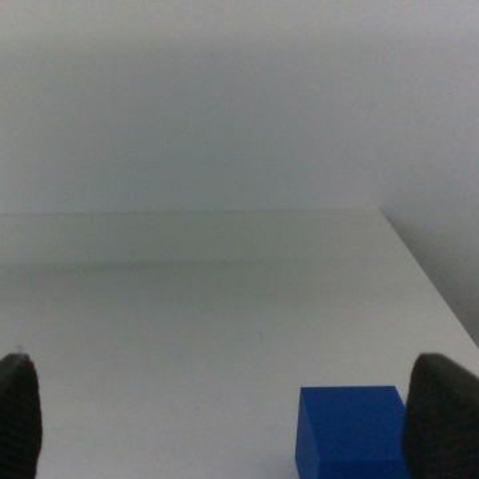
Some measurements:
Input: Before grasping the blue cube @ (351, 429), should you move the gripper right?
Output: yes
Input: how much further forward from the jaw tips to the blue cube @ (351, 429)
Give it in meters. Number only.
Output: 0.135
